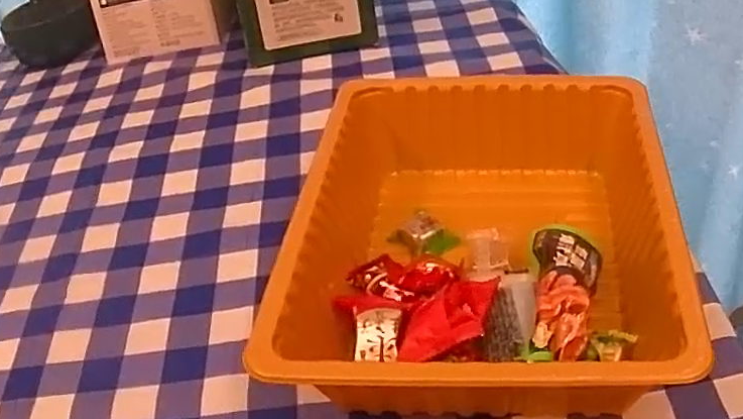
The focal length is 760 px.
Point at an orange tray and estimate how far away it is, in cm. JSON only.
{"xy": [514, 156], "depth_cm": 52.8}
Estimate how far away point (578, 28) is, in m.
0.991
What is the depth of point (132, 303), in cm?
47.2
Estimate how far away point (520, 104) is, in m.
0.507
